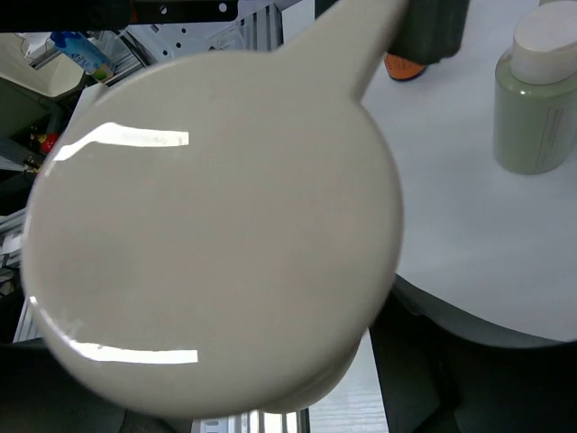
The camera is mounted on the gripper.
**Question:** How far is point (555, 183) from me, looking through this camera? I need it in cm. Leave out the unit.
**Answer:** 35

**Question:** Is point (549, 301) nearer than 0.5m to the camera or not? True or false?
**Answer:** true

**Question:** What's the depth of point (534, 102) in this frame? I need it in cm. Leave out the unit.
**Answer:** 28

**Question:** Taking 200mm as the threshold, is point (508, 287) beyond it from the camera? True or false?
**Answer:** true

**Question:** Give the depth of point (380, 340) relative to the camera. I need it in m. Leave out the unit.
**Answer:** 0.11

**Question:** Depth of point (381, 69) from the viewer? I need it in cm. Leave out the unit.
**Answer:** 51

